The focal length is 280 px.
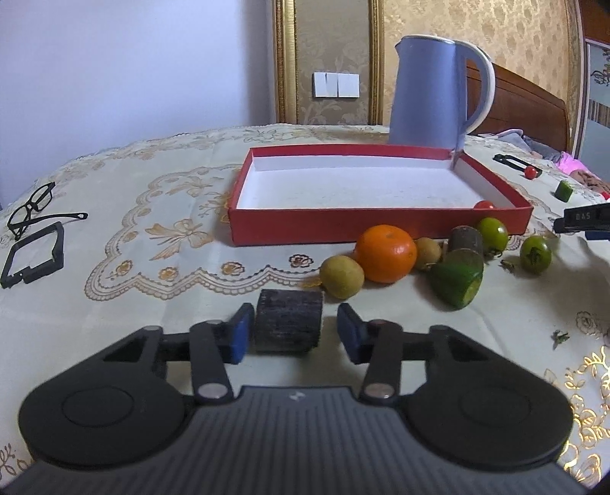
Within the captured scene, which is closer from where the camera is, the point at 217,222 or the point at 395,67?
the point at 217,222

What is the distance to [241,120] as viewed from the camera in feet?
2.99

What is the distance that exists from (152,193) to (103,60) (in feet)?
2.54

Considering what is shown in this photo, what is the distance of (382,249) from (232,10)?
37.99 inches

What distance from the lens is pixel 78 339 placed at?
5.54 inches

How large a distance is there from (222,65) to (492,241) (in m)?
0.93

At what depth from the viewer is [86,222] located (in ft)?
0.91

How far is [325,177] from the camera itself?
0.35 m

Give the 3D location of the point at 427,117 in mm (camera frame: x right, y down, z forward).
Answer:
(220, -210, 410)

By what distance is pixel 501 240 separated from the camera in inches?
7.65

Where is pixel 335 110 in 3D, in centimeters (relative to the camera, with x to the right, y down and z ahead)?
(13.3, -45.2, 90.8)

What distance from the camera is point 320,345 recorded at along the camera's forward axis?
15.0cm

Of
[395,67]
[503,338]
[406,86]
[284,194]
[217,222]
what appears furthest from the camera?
[395,67]

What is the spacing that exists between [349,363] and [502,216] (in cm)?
21.0

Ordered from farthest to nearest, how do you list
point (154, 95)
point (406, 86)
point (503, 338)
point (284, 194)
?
point (154, 95), point (406, 86), point (284, 194), point (503, 338)

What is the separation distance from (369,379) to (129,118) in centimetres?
102.5

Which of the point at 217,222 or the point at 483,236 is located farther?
the point at 217,222

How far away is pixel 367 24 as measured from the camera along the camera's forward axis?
764 mm

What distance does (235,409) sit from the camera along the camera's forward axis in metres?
0.05

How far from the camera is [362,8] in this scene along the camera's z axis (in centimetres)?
72.8

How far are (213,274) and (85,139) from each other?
3.121 ft

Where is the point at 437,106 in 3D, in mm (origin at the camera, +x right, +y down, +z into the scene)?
(235, -227, 396)

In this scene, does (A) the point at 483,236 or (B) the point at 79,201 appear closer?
(A) the point at 483,236
